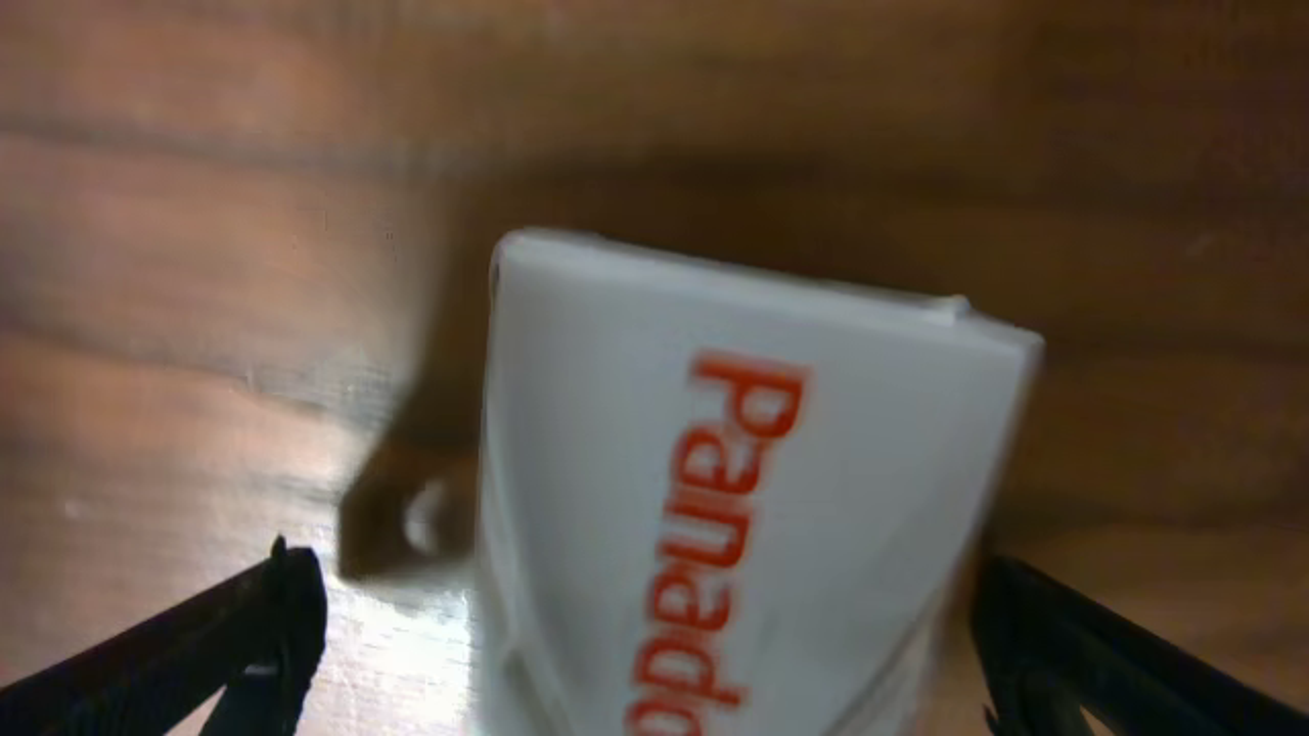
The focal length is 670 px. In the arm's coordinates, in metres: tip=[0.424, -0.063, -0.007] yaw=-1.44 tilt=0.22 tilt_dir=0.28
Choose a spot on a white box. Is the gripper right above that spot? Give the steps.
White box: at (747, 428)
Spot straight below the gripper: (647, 608)
Gap right in the picture: about 0.011 m
Gap up in the picture: about 0.034 m
Picture right, in the arm's axes = (cos(yaw), sin(yaw)) = (cos(-1.44), sin(-1.44)) = (0.130, -0.991)
Picture up, in the arm's axes = (-sin(yaw), cos(yaw)) = (0.991, 0.130)
Move = gap right * picture right + gap up * picture up = 0.011 * (0.130, -0.991) + 0.034 * (0.991, 0.130) = (0.035, -0.006) m
Target = tip + move = (0.424, -0.063) + (0.035, -0.006) = (0.459, -0.069) m
Distance to move = sqrt(0.035^2 + (-0.006)^2) = 0.036 m
Lined up (within 0.02 m)? 0.036 >= 0.02, so no
